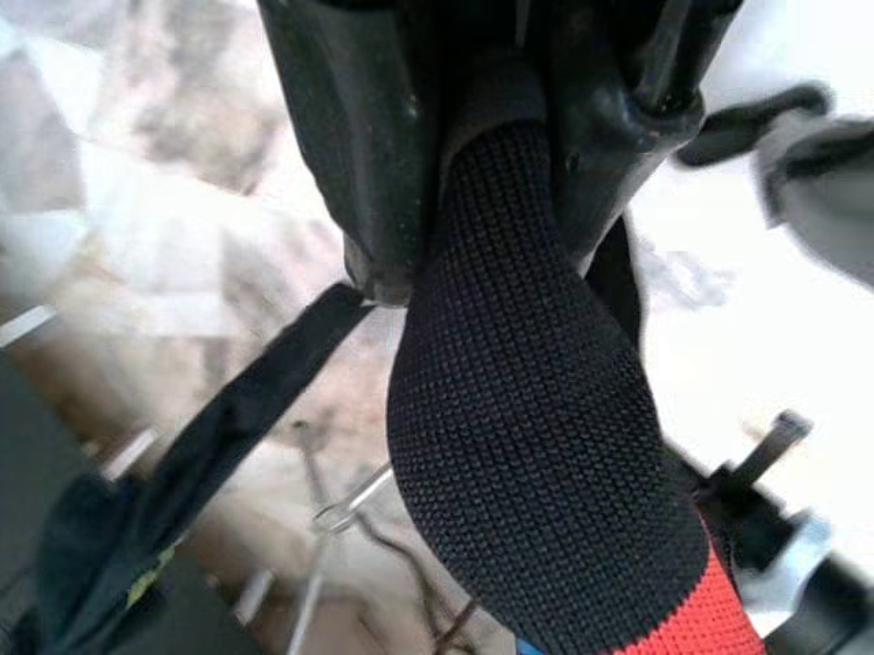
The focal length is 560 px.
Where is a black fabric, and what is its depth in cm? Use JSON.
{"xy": [536, 483], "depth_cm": 5.6}
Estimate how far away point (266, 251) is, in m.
1.137
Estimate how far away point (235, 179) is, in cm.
102.8
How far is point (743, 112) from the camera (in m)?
0.654
